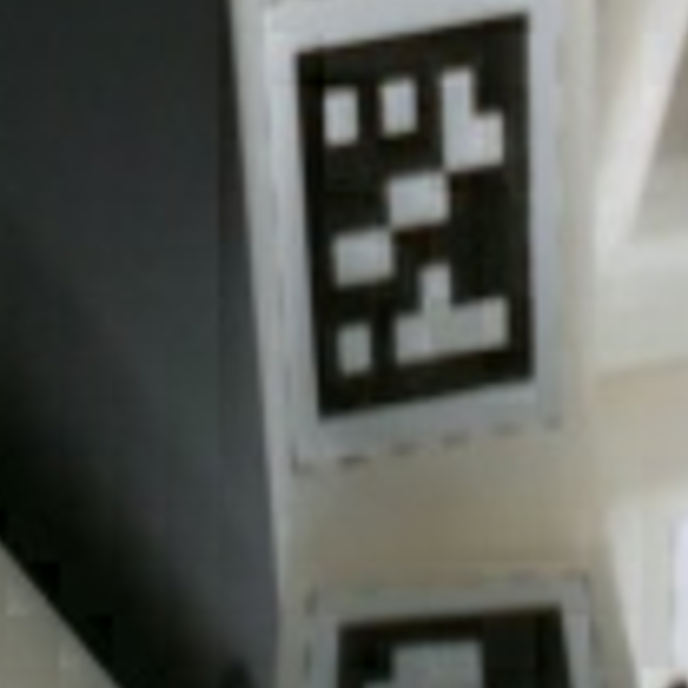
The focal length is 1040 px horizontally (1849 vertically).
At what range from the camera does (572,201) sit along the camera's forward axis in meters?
0.087

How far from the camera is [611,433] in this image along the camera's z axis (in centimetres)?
9.7

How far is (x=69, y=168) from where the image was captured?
19.6 cm

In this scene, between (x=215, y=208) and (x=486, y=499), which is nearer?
(x=486, y=499)

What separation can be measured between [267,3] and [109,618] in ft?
0.503

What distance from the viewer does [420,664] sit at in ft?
0.265

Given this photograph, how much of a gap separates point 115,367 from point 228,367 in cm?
2.2

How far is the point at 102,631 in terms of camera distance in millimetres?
222

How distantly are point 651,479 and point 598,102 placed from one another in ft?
0.066

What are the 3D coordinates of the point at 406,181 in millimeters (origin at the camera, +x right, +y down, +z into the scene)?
(5, -8, 86)

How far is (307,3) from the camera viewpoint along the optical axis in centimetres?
8.2

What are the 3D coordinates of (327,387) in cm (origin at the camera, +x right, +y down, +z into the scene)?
(-0.1, 0.2, 9.1)

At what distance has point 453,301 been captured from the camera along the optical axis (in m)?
0.089

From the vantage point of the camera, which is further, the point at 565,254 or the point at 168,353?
the point at 168,353

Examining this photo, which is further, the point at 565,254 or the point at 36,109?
the point at 36,109

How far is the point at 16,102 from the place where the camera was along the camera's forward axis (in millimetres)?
193

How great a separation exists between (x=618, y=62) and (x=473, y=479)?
2.5 centimetres

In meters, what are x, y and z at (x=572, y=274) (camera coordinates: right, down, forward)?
(0.020, -0.003, 0.089)

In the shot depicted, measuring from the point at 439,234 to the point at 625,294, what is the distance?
0.021 metres

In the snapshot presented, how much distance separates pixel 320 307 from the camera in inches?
3.50
